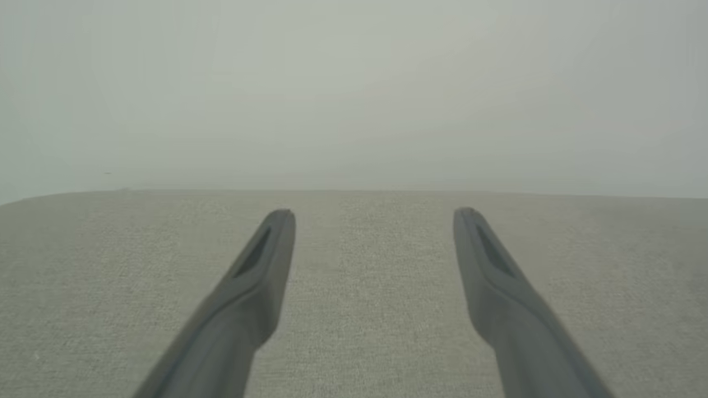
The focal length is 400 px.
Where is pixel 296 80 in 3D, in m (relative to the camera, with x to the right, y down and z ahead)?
(-0.086, -0.181, 0.625)

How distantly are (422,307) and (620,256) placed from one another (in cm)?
22.0

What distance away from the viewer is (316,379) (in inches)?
9.90

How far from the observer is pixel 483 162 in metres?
0.69

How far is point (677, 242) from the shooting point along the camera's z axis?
39.9 cm

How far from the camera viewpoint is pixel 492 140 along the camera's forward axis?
67.1 centimetres

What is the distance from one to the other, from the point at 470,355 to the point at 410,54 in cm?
47.3

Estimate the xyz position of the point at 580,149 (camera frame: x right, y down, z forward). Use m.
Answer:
(0.405, -0.089, 0.685)

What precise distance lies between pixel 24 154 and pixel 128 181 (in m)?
0.17

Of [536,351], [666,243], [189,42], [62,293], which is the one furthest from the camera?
[189,42]

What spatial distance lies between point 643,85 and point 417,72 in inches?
15.51

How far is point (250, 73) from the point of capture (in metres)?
0.62

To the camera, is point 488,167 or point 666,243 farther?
point 488,167

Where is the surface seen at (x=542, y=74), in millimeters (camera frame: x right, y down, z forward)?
(305, -202, 625)

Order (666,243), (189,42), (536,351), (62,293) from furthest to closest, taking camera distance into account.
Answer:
1. (189,42)
2. (666,243)
3. (62,293)
4. (536,351)

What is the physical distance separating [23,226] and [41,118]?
12.76 inches

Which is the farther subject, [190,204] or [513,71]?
[513,71]

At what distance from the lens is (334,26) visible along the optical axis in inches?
23.22

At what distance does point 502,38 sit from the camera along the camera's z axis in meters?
0.60

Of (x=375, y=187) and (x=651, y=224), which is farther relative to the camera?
(x=375, y=187)

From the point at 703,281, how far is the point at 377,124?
0.47 metres

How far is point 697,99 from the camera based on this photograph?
0.65 meters

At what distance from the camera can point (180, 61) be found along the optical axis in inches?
24.12
